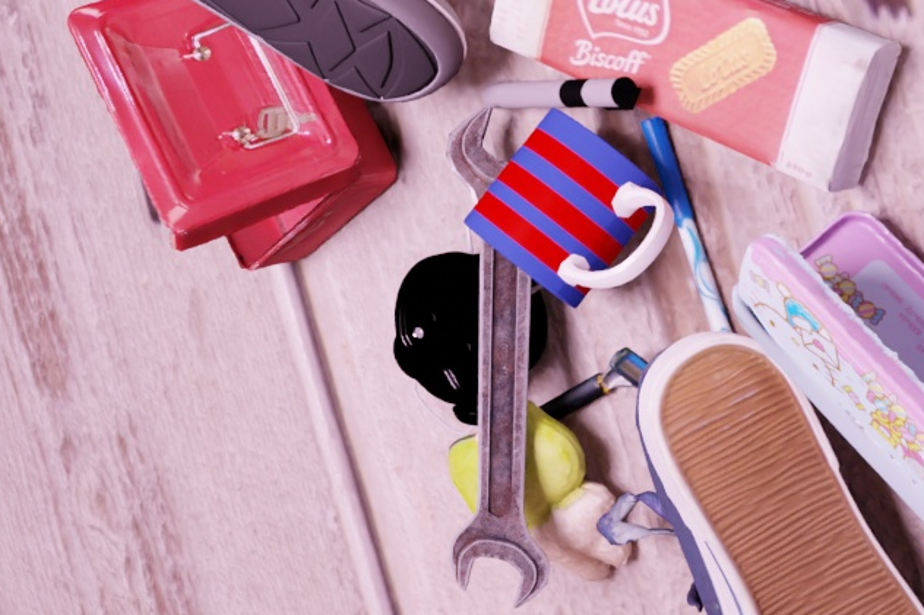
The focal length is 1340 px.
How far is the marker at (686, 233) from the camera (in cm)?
70.7
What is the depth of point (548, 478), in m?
0.74
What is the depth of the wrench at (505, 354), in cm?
73.4
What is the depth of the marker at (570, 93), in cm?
71.7
